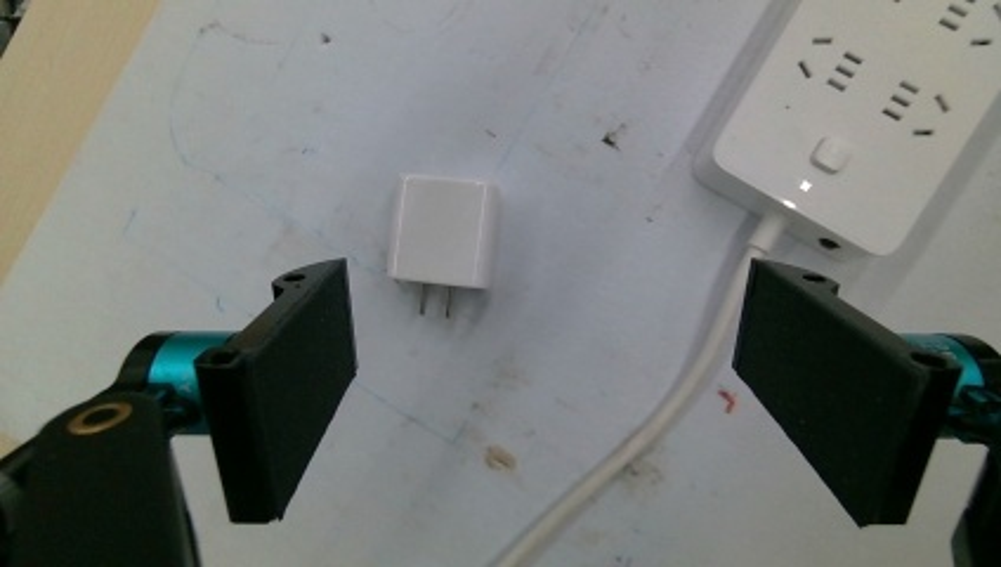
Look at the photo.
The span of the white cube-shaped plug adapter at pixel (447, 206) from edge to edge is 0.047 m.
Relative to the camera, the white cube-shaped plug adapter at pixel (447, 206) sits at a depth of 0.235 m.
The power strip at pixel (862, 100) appears at a camera distance of 0.211 m.
